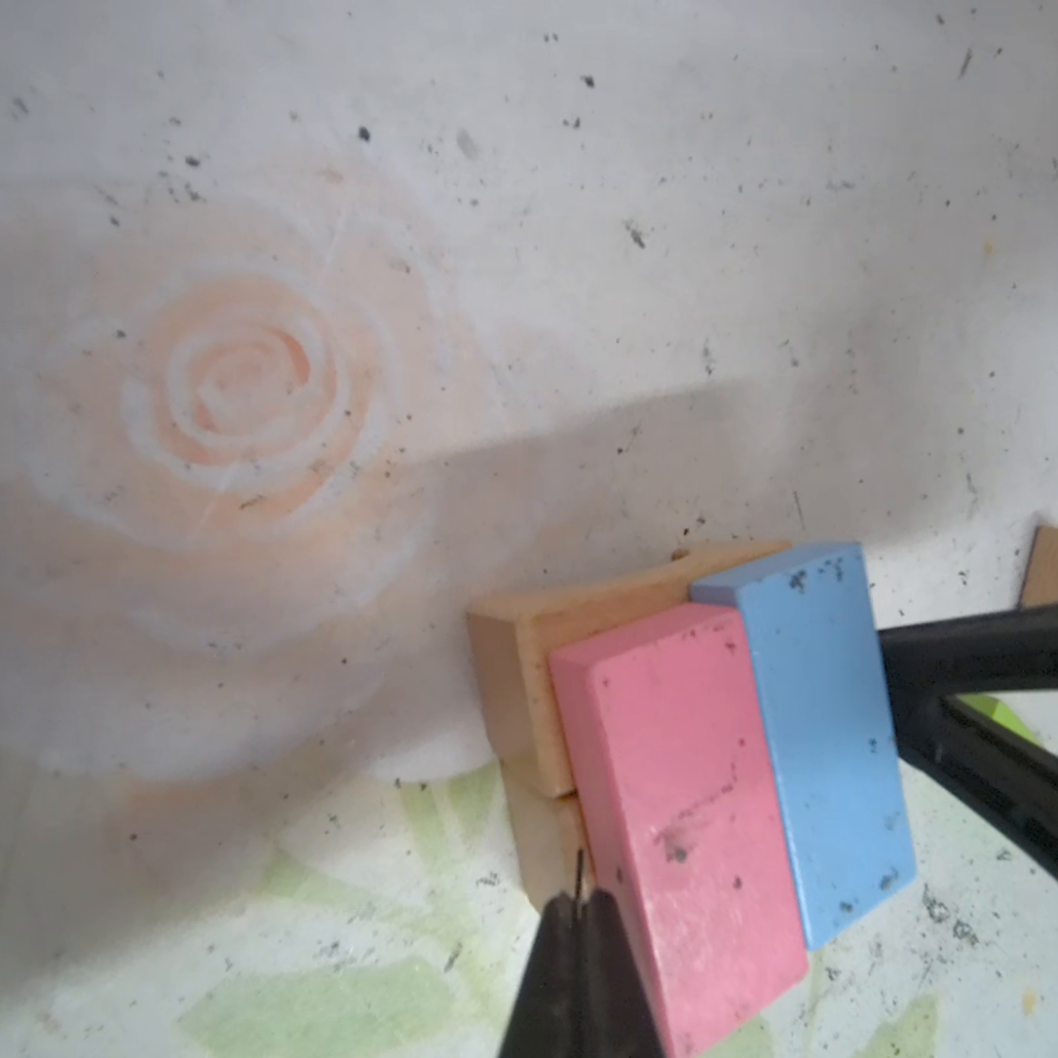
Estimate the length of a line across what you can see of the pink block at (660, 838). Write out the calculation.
Physical span ≈ 3.1 cm
Opposite edges: (593, 853), (779, 813)
Apparent span = sqrt((779 - 593)^2 + (853 - 813)^2) = 190 px
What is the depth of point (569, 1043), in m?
0.068
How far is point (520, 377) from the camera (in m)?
0.135
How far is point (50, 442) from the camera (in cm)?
10.1
